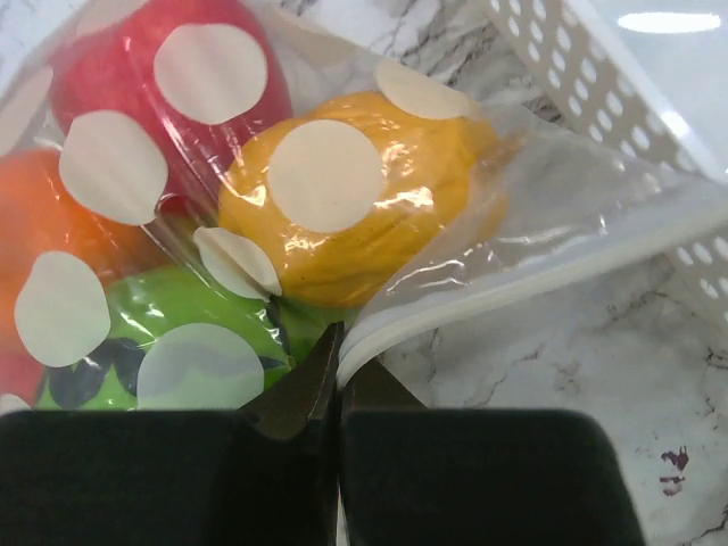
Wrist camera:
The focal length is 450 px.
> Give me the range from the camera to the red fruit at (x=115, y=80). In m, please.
0.121 meters
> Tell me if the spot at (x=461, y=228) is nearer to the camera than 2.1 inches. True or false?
false
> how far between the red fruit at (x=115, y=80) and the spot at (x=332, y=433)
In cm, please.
12.5 centimeters
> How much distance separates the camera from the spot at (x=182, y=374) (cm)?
12.0 centimeters
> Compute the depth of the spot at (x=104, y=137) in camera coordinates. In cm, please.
12.1 centimeters
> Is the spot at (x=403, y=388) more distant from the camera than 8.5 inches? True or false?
false
